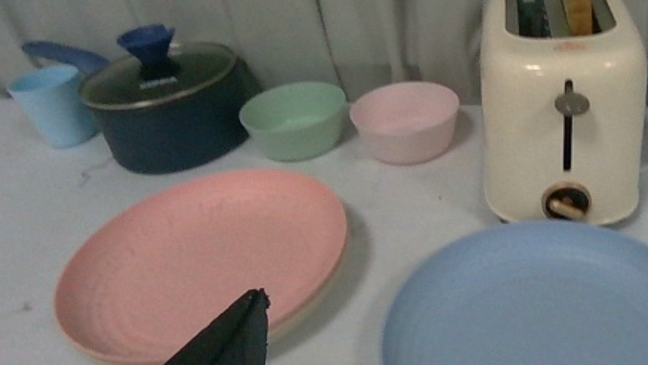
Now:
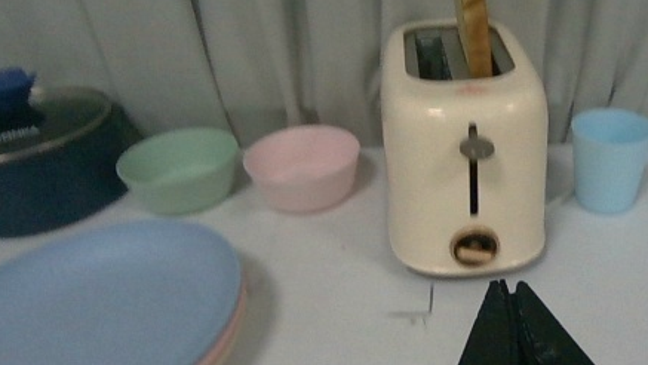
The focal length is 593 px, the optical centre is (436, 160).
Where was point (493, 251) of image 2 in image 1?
[584, 207]
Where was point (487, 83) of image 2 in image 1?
[586, 40]
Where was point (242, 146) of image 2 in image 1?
[349, 99]
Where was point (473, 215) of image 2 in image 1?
[566, 171]
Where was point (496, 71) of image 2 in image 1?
[596, 29]
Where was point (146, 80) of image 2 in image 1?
[266, 37]
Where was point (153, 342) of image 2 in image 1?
[269, 269]
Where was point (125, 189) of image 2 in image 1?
[246, 135]
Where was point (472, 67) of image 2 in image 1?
[572, 24]
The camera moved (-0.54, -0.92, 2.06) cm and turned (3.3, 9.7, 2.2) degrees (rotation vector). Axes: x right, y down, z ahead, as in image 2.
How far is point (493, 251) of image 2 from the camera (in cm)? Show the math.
In image 1: (584, 207)
Lens distortion: small
Without the rotation = (584, 207) rotated by (-3.3, -9.7, -2.2) degrees = (484, 236)
Disparity in y = 236 − 251 = -15 px
Pixels from centre = 236 − 160 = 76 px
Depth = (focal length × move down − pixels from centre × move ahead) ÷ disparity = (593 × (-0.92) − 76 × 2.06) ÷ (-15) = (-545.56 − 156.56) ÷ (-15) = -702.12 ÷ (-15) = 46.8 cm
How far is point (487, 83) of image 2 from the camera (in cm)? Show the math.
In image 1: (586, 40)
Lens distortion: small
Without the rotation = (586, 40) rotated by (-3.3, -9.7, -2.2) degrees = (478, 74)
Disparity in x = 478 − 487 = -9 px, too small to triangulate
Depth by eye ≈ 45.3 cm
